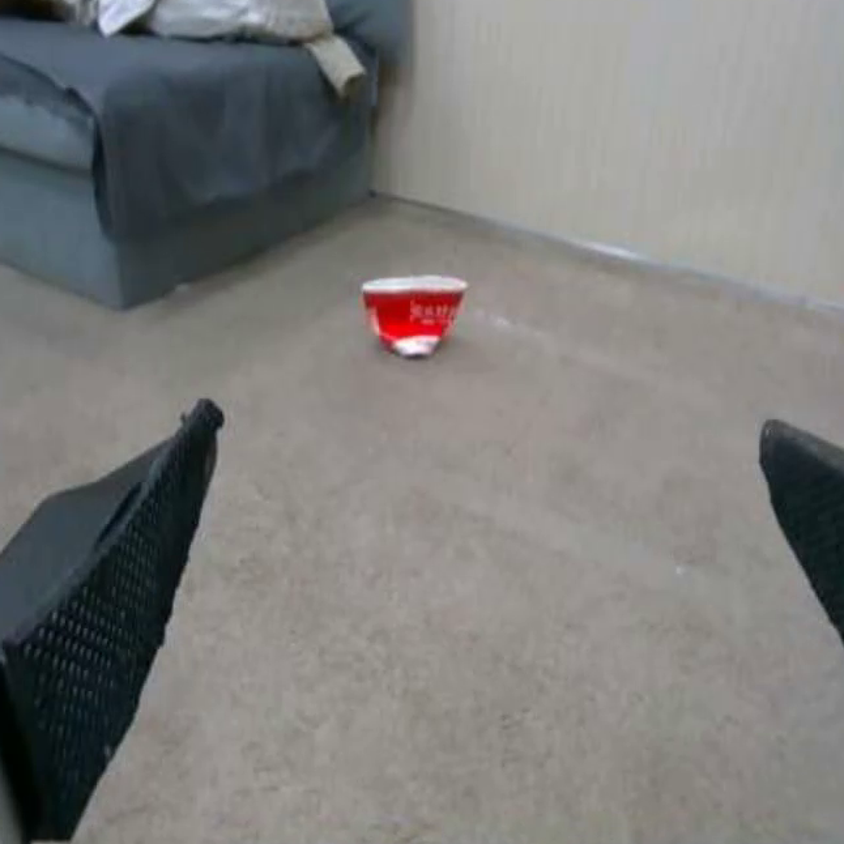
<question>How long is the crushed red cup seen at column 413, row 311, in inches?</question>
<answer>About 5.2 in, I think.</answer>
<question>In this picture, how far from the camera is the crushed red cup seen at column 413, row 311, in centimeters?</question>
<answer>Estimated at 95.8 cm.</answer>
